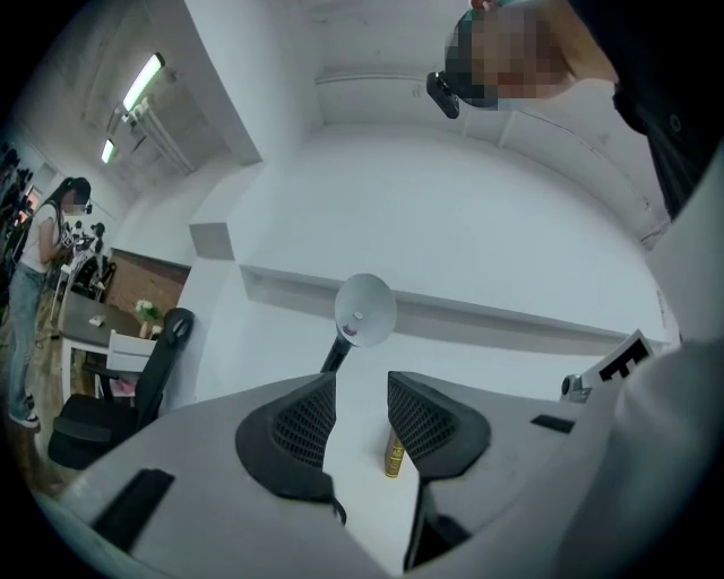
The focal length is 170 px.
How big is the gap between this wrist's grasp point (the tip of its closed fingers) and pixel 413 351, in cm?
70.0

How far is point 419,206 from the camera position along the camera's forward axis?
818 mm

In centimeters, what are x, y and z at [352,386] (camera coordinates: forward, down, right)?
(69.5, 43.1, -5.2)

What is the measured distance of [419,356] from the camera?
0.724 m

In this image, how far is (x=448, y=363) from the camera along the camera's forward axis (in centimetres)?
70.1

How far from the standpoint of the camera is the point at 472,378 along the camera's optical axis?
0.664 metres

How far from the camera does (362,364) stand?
0.729 meters

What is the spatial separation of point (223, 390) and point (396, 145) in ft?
6.426

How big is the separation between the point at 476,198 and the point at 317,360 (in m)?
1.236

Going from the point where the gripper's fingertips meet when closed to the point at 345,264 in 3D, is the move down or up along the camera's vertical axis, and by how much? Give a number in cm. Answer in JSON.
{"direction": "up", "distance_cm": 16.2}

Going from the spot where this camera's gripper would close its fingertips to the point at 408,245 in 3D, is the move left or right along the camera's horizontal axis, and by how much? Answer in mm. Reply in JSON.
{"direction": "right", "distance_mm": 193}

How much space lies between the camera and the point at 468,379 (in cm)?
66.4

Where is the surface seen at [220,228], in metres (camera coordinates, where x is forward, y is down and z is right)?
(0.679, -0.301, -0.720)

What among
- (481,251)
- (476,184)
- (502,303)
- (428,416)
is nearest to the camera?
(428,416)

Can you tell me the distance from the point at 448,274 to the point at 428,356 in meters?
0.380

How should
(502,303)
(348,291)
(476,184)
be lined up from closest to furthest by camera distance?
(348,291)
(502,303)
(476,184)

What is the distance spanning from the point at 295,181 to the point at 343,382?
1.212 metres

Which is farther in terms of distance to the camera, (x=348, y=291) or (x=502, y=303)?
(x=502, y=303)

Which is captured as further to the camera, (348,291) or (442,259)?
(442,259)

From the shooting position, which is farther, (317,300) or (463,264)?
(317,300)

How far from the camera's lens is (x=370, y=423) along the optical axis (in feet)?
2.067

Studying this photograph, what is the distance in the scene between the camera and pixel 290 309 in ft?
2.773

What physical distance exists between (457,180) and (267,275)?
50.07 inches

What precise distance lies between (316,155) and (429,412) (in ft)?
4.980

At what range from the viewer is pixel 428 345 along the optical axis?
739 mm

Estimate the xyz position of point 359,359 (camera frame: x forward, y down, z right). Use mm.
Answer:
(739, 317, -22)

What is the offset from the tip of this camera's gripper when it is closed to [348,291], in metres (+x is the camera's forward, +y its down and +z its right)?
(0.246, -0.049, -0.040)
